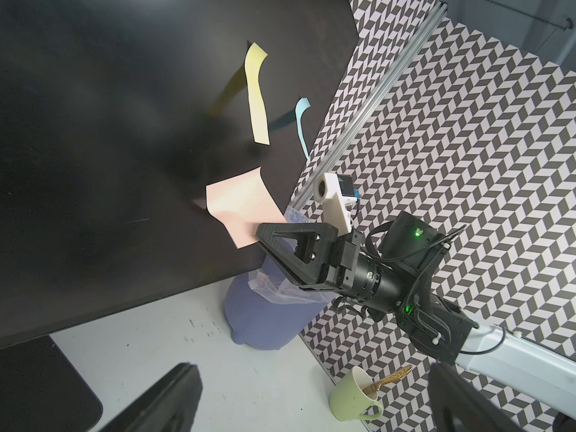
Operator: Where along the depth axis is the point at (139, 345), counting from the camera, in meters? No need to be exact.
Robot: 0.41 m.
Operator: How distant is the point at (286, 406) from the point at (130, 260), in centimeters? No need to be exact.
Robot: 47 cm.
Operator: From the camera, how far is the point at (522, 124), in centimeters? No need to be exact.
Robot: 57 cm.
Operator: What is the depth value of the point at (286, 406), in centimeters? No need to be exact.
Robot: 50 cm.
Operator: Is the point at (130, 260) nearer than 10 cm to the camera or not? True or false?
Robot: False.
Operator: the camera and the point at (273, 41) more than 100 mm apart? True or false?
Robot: True.
